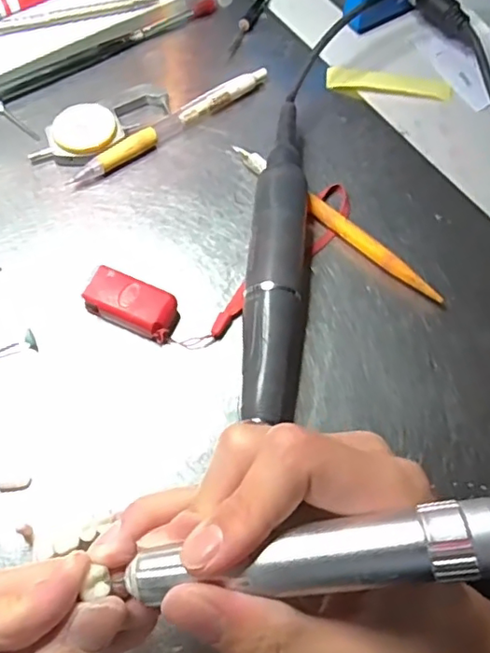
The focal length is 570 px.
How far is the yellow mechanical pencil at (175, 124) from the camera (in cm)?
34.1
